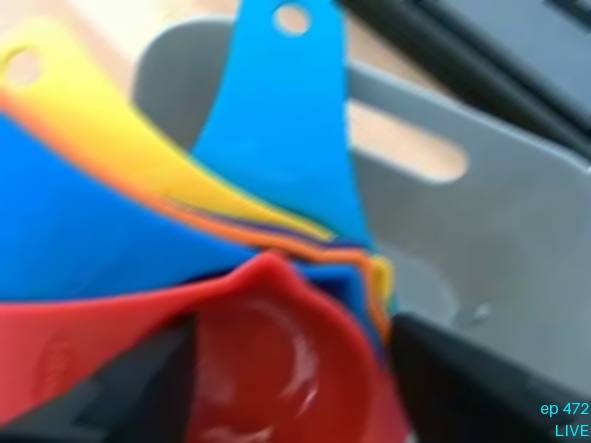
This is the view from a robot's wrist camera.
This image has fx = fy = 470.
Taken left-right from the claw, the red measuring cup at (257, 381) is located 10 millimeters to the left.
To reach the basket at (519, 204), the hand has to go right.
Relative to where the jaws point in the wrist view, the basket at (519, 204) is 24 millimeters up.
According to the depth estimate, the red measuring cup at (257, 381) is 112 millimeters from the camera.
